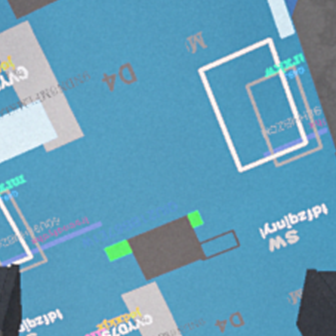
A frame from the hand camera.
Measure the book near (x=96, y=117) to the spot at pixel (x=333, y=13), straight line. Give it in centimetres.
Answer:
About 8.5 centimeters, straight-line.
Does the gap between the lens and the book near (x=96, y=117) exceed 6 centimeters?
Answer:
Yes.
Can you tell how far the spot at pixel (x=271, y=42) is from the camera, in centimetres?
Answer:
The camera is 13.5 centimeters from the spot at pixel (x=271, y=42).
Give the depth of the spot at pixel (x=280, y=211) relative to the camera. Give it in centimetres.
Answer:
Depth: 15.9 centimeters.
